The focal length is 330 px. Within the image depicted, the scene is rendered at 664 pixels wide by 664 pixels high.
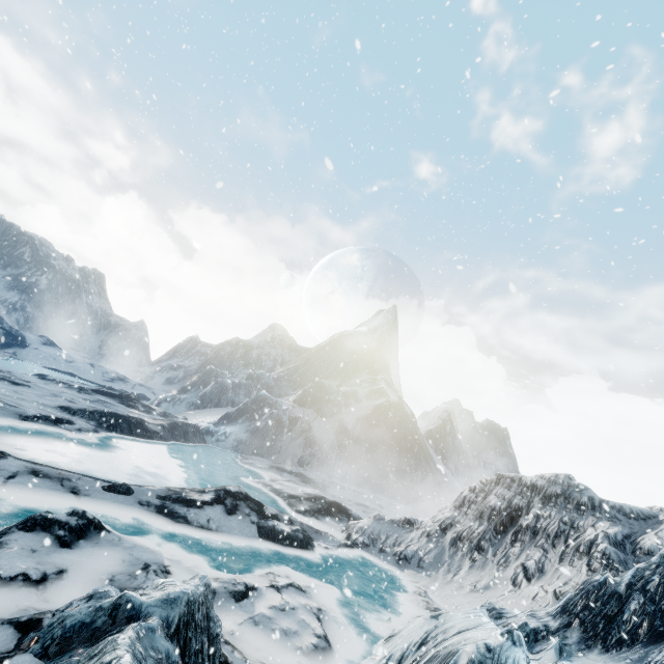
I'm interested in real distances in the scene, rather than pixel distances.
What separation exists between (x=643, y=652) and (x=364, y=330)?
61.7m

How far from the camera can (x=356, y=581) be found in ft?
34.1

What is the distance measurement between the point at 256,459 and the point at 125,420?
10.8 meters

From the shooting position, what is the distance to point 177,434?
24062mm

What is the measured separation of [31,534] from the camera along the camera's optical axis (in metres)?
6.01

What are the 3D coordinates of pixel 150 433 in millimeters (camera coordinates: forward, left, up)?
(21078, 11494, -6422)

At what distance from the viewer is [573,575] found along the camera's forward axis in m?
10.2

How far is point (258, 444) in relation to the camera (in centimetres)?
3078

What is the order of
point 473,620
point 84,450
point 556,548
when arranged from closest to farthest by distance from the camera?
point 473,620
point 556,548
point 84,450

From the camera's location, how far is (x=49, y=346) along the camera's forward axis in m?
57.5

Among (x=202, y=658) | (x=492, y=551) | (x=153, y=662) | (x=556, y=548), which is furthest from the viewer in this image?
(x=492, y=551)

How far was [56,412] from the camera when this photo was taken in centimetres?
1830

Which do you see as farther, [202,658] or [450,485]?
[450,485]

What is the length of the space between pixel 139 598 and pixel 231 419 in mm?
30549

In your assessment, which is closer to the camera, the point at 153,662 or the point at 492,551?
the point at 153,662

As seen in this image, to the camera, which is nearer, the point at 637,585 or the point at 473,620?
the point at 473,620

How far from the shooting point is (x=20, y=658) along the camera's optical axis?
326 cm

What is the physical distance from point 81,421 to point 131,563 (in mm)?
14541

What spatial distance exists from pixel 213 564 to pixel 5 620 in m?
4.75

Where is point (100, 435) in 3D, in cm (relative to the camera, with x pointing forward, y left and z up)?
(1697, 1185, -528)

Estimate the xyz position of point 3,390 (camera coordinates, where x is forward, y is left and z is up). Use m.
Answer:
(18.23, 18.03, -3.22)

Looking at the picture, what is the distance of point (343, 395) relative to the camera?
43.2 m

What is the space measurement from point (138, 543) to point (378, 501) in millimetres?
22688
